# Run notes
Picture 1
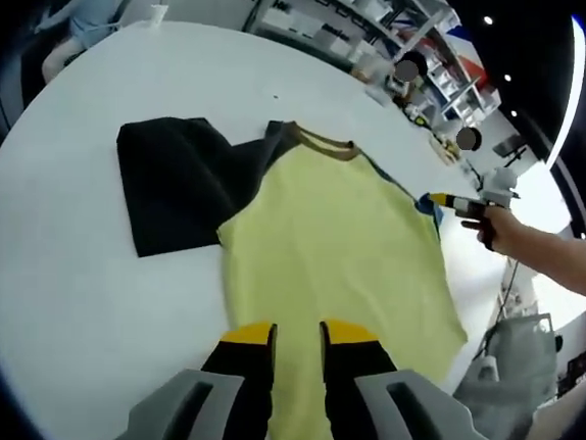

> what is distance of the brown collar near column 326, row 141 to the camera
334 mm
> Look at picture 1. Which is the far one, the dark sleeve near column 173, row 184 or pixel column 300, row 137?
pixel column 300, row 137
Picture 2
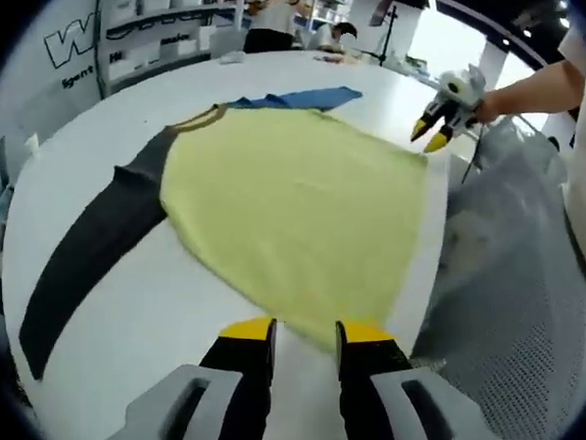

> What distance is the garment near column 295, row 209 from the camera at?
230 mm
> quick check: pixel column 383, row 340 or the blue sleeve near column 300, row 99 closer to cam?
pixel column 383, row 340
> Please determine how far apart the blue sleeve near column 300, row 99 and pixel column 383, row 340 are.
512 mm
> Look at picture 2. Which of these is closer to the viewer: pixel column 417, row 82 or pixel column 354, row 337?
pixel column 354, row 337
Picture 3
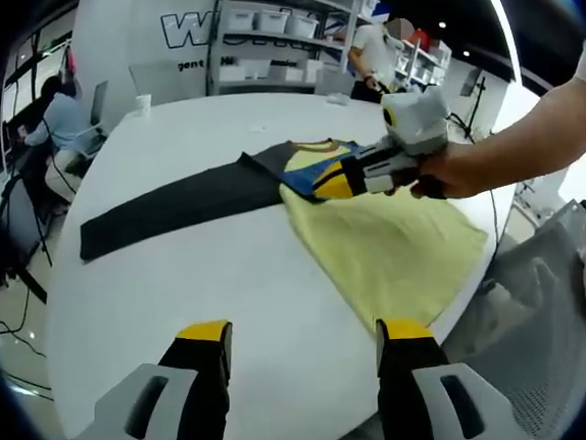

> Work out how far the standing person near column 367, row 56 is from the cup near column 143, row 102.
1473 mm
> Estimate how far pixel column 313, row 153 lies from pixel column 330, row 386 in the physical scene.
415 mm
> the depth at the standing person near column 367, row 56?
1198 mm
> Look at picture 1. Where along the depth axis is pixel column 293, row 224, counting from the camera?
215 mm
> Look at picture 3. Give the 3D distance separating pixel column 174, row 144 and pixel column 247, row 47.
2467 mm
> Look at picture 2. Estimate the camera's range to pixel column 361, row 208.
242 mm
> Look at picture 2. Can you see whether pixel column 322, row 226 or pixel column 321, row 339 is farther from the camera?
pixel column 322, row 226
